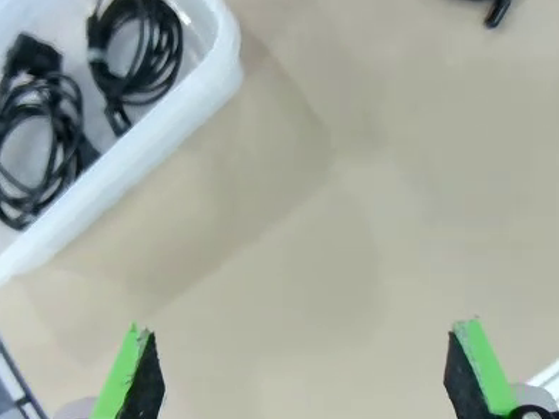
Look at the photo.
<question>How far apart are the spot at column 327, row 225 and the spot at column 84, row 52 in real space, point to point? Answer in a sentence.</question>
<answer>That's roughly 29.2cm.</answer>
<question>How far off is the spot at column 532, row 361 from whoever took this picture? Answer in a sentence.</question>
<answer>Its depth is about 39.9cm.</answer>
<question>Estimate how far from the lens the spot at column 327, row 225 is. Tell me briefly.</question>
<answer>Estimated at 43.9cm.</answer>
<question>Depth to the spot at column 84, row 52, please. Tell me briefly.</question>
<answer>47.5cm, roughly.</answer>
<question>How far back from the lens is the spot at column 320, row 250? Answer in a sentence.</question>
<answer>It's about 43.9cm away.</answer>
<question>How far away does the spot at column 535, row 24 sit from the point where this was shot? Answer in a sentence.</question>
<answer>Its depth is about 40.5cm.</answer>
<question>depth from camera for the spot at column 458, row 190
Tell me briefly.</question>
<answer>41.7cm.</answer>
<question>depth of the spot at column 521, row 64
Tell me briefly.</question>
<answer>40.7cm, roughly.</answer>
